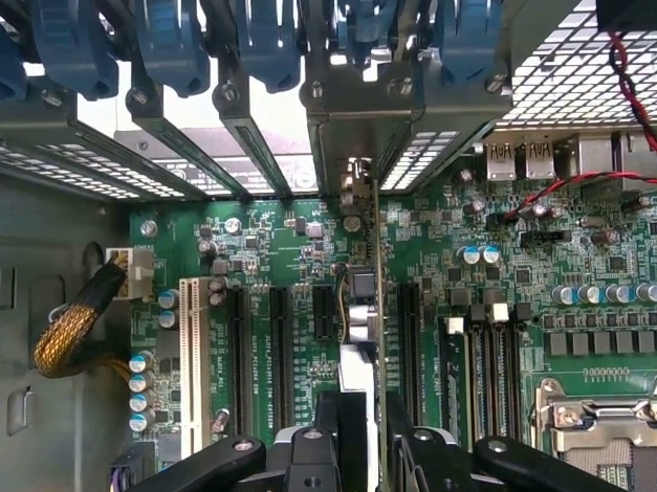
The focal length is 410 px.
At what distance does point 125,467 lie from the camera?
0.574 ft

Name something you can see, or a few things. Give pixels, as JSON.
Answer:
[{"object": "small gpu card", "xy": [363, 307]}]

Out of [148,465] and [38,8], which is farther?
[148,465]

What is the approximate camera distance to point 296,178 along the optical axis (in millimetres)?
199

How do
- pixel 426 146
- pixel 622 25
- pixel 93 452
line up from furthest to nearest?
1. pixel 93 452
2. pixel 426 146
3. pixel 622 25

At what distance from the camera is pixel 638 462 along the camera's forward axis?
193mm

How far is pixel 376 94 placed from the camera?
95mm

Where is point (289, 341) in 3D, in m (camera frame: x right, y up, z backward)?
(-0.019, -0.046, -0.200)

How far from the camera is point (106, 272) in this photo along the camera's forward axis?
6.09 inches

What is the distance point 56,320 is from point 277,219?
0.102 meters

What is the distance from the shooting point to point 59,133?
100 millimetres

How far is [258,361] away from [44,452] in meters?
0.089

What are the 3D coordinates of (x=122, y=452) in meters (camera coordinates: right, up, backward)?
(-0.099, -0.099, -0.194)

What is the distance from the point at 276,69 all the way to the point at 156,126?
3.6cm

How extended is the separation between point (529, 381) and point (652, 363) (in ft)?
0.196

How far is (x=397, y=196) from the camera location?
20.4cm

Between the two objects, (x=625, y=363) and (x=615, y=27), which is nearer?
(x=615, y=27)

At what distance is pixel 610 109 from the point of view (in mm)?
152
